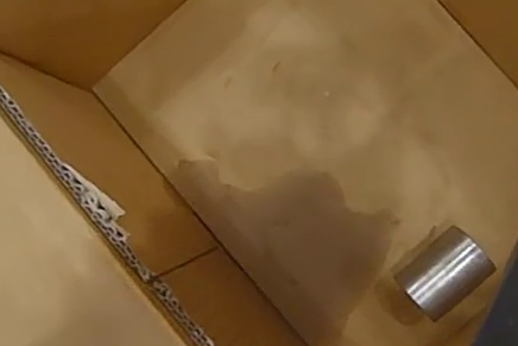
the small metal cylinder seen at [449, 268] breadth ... 52 mm
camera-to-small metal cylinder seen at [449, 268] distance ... 351 mm
